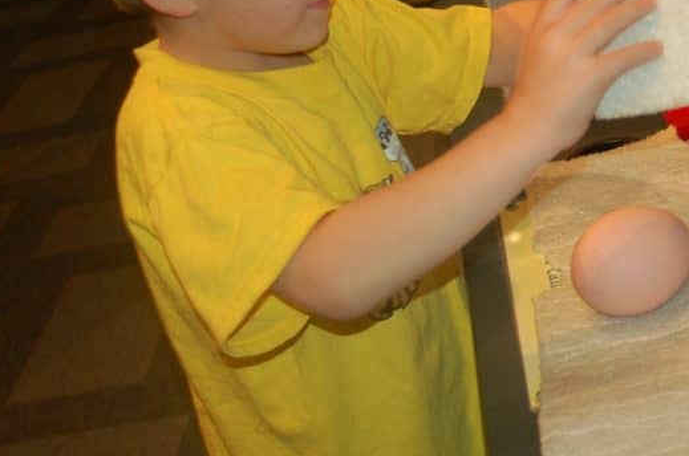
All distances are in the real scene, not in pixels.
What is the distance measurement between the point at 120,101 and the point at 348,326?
86.6 inches

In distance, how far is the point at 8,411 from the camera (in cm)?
202

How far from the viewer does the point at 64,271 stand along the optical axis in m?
2.37

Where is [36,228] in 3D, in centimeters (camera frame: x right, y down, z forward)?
(-58, 0, 255)

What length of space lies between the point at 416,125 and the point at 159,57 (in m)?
0.24

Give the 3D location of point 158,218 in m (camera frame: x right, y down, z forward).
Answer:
(-0.11, -0.01, 0.77)

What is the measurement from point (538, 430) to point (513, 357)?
0.08 metres

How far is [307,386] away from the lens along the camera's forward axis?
0.88 meters

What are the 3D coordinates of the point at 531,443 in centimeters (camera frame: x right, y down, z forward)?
(10, 11, 69)

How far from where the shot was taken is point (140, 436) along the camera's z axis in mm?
1876

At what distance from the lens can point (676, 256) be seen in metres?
0.75

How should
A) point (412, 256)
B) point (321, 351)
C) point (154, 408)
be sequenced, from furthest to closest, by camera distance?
point (154, 408)
point (321, 351)
point (412, 256)

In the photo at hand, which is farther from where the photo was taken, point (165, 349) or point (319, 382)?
point (165, 349)

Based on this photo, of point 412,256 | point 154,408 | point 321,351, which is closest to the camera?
point 412,256

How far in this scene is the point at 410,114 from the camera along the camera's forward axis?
1.01 meters

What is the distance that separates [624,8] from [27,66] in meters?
2.92

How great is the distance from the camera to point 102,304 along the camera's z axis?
222cm

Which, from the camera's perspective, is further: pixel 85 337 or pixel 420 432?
pixel 85 337

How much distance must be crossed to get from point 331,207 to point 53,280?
1.70 m

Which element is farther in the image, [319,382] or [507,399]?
[319,382]

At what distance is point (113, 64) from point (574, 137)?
2706mm

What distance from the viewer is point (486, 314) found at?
0.82 metres

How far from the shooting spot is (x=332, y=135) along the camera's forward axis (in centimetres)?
88
